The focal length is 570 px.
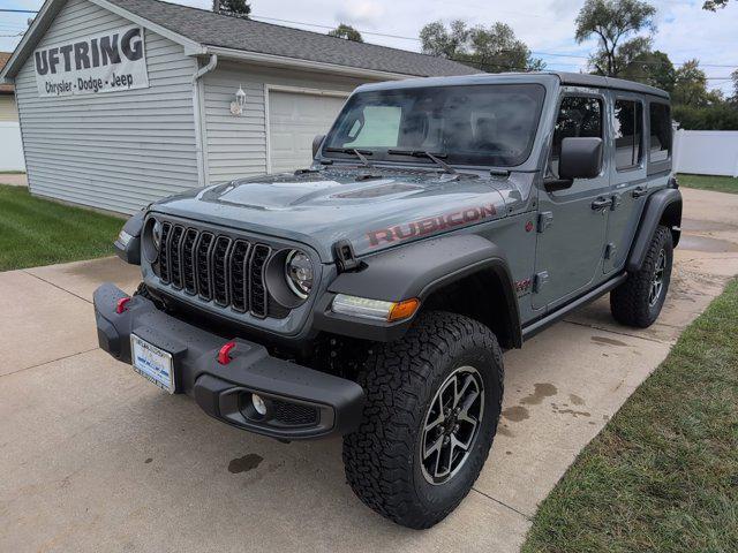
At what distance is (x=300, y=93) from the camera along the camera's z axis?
9469mm

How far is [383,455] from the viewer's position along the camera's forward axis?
82.2 inches

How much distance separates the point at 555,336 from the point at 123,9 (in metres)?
8.19

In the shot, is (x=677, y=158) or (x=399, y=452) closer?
(x=399, y=452)

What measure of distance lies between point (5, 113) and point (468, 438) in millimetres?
27647

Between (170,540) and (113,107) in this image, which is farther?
(113,107)

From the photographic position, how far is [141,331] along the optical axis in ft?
8.13

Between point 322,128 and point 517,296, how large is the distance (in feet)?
25.6

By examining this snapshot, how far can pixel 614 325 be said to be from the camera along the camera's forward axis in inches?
191

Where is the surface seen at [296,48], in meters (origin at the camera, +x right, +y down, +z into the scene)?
(-1.21, -3.83, 9.51)

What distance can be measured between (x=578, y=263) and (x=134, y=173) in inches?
335

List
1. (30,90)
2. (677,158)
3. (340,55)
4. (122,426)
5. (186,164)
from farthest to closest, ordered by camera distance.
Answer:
(677,158)
(30,90)
(340,55)
(186,164)
(122,426)

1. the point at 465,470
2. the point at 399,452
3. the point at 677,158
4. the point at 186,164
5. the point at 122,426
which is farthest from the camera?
the point at 677,158

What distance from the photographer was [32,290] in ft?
18.8

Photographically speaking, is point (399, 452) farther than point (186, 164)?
No

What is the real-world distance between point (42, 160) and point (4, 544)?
12633 mm

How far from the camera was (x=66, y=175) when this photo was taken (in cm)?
1195

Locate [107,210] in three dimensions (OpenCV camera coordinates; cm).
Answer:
(-500, -127, 1083)

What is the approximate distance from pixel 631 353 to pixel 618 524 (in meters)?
2.11

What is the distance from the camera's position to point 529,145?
3.02 metres

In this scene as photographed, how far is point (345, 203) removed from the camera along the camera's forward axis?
2451 mm

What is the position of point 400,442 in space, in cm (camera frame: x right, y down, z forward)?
(12, 61, 207)

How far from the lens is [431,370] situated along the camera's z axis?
2.14 m
